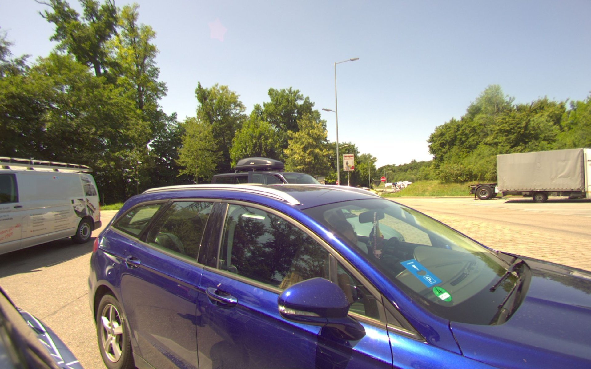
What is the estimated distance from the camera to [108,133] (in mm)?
25700

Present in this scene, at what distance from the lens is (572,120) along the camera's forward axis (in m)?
36.6

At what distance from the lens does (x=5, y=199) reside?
5.77 meters

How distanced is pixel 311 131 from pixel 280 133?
146 ft

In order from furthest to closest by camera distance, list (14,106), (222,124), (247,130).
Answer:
(222,124)
(247,130)
(14,106)

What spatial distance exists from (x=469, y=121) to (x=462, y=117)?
124 centimetres

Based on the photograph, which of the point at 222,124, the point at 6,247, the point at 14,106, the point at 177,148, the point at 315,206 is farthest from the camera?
the point at 222,124

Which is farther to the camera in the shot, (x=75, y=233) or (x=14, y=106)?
(x=14, y=106)

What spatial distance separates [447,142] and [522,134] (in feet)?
37.4

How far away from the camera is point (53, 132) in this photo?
26.3 metres

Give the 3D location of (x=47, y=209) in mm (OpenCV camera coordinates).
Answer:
(-5511, 579, 6945)

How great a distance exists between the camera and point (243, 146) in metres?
34.8

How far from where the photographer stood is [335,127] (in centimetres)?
2712

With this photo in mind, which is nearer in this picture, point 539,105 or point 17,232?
point 17,232

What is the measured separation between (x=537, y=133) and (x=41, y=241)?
43.7 m

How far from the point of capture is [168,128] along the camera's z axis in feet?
128

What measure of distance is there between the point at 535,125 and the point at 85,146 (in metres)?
47.7

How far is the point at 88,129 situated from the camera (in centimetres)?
2535

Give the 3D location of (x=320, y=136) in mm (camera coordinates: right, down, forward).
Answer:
(2341, -3664, 24617)

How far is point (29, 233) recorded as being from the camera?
21.2ft

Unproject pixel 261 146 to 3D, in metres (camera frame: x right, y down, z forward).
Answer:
(-3.40, -4.12, 34.95)

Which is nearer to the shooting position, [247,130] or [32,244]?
[32,244]

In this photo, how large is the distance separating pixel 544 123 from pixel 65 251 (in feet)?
151
